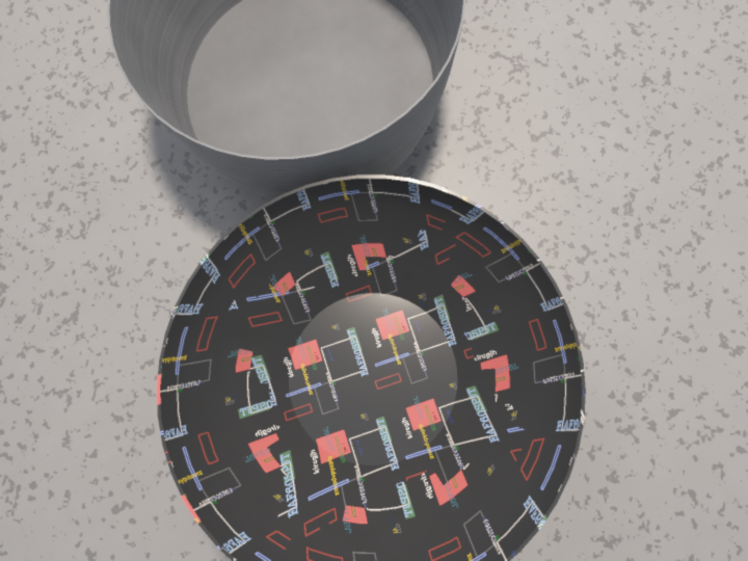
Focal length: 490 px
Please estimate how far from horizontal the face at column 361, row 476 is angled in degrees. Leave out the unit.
44
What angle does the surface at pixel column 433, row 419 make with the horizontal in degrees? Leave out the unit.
0
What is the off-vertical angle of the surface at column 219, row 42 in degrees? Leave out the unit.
90
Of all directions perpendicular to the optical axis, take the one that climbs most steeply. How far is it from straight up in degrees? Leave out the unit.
78
